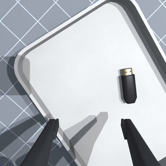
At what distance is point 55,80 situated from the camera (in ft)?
0.718

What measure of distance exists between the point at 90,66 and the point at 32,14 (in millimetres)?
88

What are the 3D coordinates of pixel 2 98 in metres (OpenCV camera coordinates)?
(-0.095, 0.018, 0.222)

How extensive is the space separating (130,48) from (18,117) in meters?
0.156

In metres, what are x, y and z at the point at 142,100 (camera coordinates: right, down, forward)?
(0.073, 0.021, 0.228)

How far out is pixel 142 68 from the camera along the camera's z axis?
0.222 metres

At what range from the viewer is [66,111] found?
225mm

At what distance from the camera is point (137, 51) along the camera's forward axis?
21.9cm

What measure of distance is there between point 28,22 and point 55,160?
0.555 ft

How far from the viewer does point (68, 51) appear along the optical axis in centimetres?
21.5

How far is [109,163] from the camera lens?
0.237 meters

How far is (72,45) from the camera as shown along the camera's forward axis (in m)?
0.214

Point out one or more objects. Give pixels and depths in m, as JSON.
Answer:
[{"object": "plug", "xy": [129, 86], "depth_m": 0.213}, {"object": "tray", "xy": [92, 89], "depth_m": 0.223}]

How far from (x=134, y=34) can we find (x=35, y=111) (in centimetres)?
14.9

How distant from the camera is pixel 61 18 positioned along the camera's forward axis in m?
0.213
